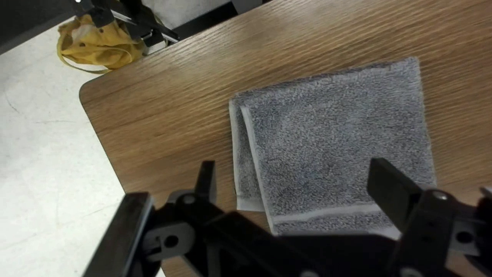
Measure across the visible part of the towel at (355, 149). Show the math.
True span ≈ 21.1 cm
Edges: (234, 168), (429, 139)
Span in the image = √((429 − 234)² + (168 − 139)²) = 197 px
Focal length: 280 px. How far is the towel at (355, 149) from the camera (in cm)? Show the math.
Depth = focal length × true span / span in the image = 280 × 21.1 / 197 = 30.0 cm
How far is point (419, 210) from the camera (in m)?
0.099
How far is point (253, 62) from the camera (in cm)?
30.1
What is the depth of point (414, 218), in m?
0.093
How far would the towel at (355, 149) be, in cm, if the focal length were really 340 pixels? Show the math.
Depth = focal length × true span / span in the image = 340 × 21.1 / 197 = 36.4 cm
